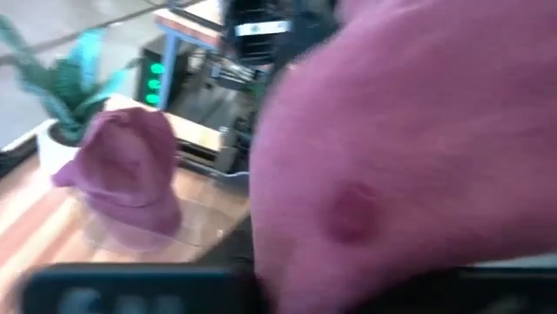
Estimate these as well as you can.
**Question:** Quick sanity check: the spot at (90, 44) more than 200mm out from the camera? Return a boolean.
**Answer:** true

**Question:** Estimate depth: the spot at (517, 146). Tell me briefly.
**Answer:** Looks like 50mm.

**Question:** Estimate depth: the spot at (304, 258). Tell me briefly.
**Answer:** The spot at (304, 258) sits about 58mm away.

